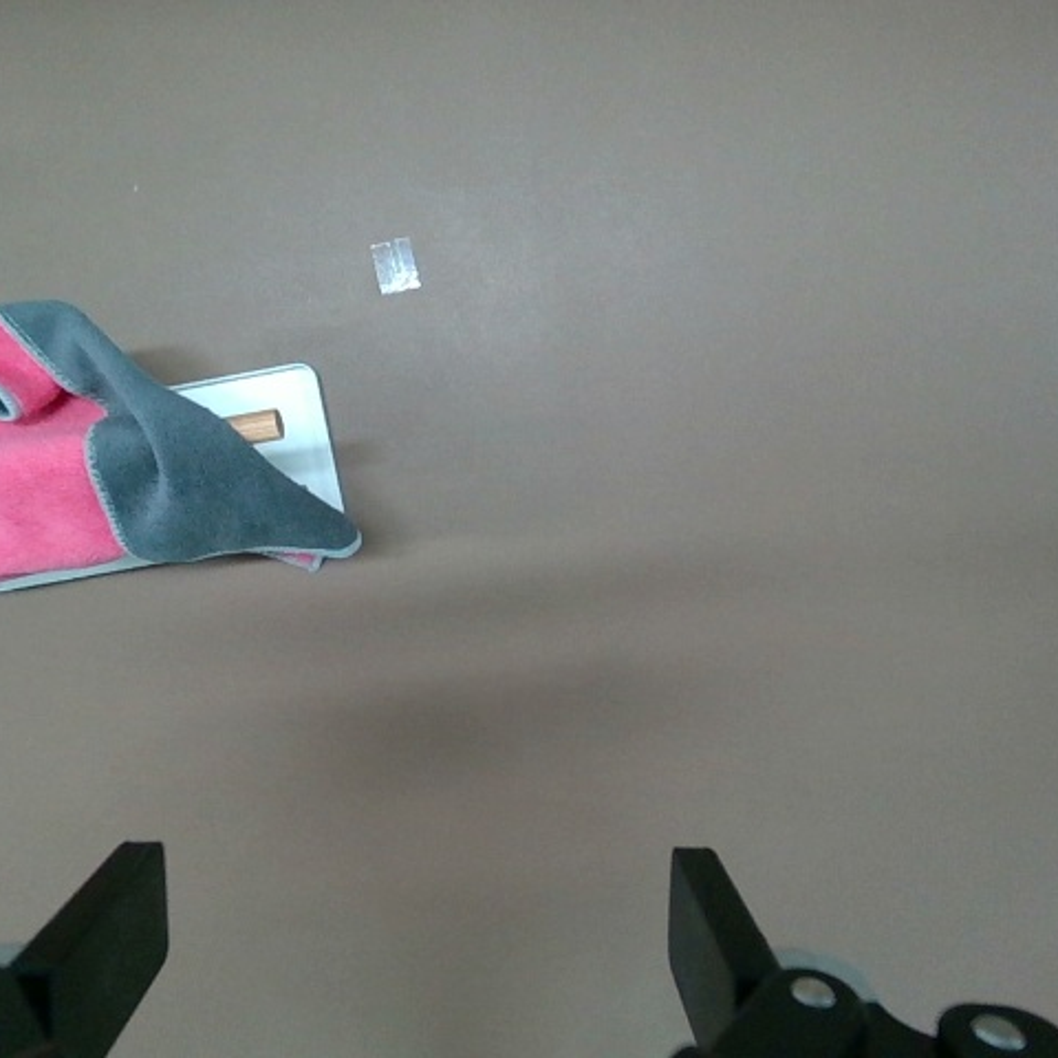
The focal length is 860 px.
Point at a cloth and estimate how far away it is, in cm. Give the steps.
Pixel: (80, 463)
Endpoints: (98, 328), (113, 559)
Size in the image = sqrt((113 - 98)**2 + (559 - 328)**2) = 231 px
Real size ~ 11.3 cm
Depth = focal length * real size / size in the image = 860 * 11.3 / 231 = 42.1 cm
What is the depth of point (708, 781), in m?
0.569
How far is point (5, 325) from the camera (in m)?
0.389
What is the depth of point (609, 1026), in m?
0.598
